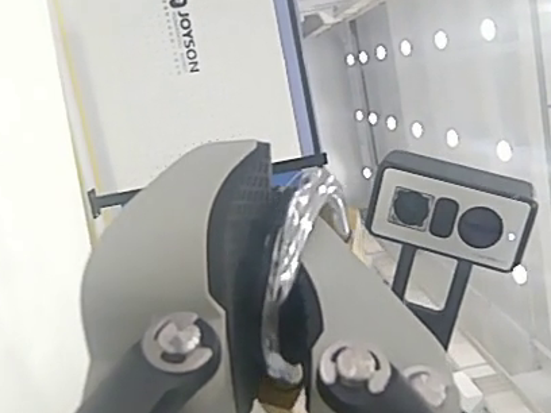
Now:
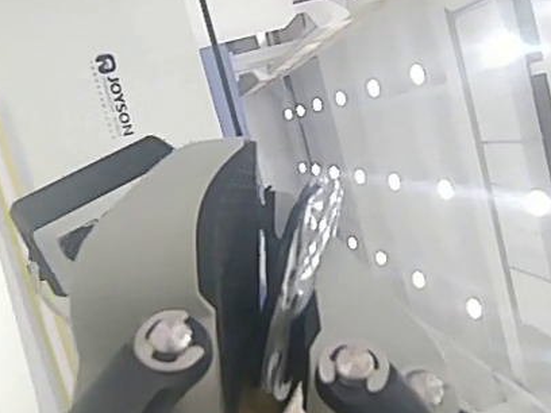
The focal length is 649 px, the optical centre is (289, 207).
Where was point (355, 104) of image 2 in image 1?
[420, 55]
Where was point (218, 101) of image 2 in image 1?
[285, 42]
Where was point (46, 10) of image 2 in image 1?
out of view
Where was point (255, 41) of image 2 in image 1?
out of view
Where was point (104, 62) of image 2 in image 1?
out of view
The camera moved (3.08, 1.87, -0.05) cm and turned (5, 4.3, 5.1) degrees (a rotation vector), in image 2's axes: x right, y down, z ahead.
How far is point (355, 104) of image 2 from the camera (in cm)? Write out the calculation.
Same point in image 1: (420, 55)
Lens distortion: small
With the camera's turn undone = (420, 55) rotated by (-5, -4.3, -5.1) degrees = (357, 106)
Disparity in x = 357 - 355 = 2 px, too small to triangulate
Depth by eye ≈ 725.9 cm
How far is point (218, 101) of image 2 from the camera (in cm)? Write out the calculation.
Same point in image 1: (285, 42)
Lens distortion: small
With the camera's turn undone = (285, 42) rotated by (-5, -4.3, -5.1) degrees = (225, 104)
Disparity in x = 225 - 218 = 7 px, too small to triangulate
Depth by eye ≈ 314.8 cm
